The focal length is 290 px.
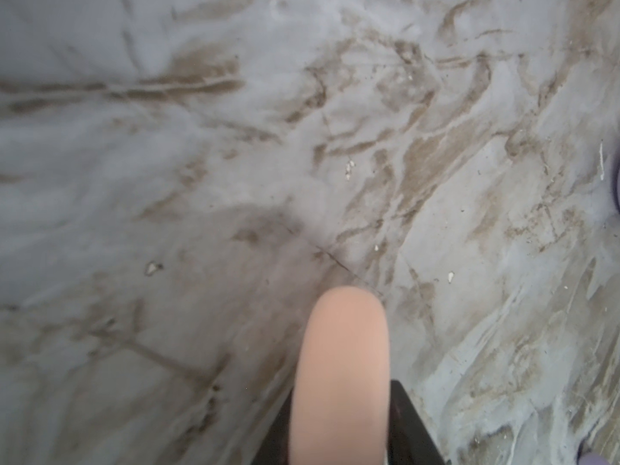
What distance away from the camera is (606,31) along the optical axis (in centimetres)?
13.1

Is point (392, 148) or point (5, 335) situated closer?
point (5, 335)

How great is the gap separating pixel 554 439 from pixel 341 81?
0.641 feet

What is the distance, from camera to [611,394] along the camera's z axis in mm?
151

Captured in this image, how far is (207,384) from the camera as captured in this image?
0.09 metres

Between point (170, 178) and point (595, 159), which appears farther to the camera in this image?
point (595, 159)

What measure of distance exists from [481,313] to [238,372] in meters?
0.10

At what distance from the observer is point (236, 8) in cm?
8.7

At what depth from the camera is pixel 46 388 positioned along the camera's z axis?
81 millimetres

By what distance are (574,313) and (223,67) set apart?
0.626 feet

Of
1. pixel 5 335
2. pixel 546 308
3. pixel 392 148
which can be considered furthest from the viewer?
pixel 546 308

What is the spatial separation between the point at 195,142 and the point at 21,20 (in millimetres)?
41

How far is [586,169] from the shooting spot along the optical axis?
13.3cm

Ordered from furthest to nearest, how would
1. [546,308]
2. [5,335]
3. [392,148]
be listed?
1. [546,308]
2. [392,148]
3. [5,335]

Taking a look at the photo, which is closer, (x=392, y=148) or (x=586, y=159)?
(x=392, y=148)

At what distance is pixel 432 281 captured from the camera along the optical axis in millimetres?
111

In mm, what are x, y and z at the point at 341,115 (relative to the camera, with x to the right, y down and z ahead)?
(11, -36, 97)

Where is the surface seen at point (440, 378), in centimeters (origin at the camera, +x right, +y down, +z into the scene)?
(5.5, 5.7, 11.5)

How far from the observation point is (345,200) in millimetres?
99

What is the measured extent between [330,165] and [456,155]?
54mm

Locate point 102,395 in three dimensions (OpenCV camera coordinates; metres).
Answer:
(-0.054, 0.040, 0.084)

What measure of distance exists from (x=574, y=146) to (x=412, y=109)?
9.6 centimetres

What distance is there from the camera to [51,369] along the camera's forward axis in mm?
81
